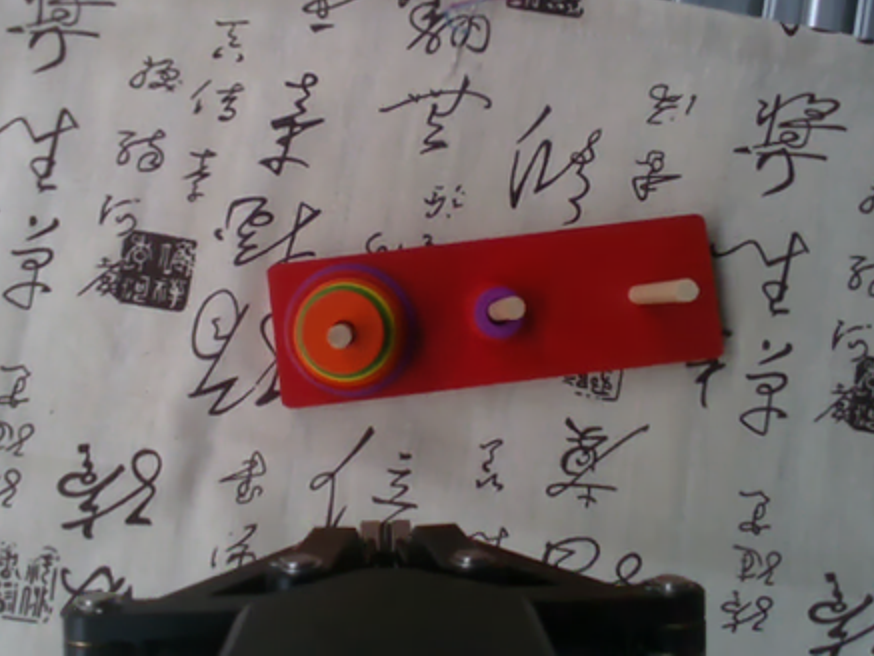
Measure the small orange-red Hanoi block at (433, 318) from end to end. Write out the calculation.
Actual size ≈ 17.6 cm
Endpoints: (276, 337), (715, 285)
Apparent size = √((715 − 276)² + (337 − 285)²) = 442 px
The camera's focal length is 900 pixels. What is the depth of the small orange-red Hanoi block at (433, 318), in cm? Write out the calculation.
Distance = focal length × actual size / apparent size = 900 × 17.6 / 442 = 35.8 cm
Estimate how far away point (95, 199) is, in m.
0.37
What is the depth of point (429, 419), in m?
0.37
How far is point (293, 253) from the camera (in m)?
0.37
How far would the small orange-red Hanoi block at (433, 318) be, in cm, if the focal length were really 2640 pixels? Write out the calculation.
Distance = focal length × actual size / apparent size = 2640 × 17.6 / 442 = 105.1 cm
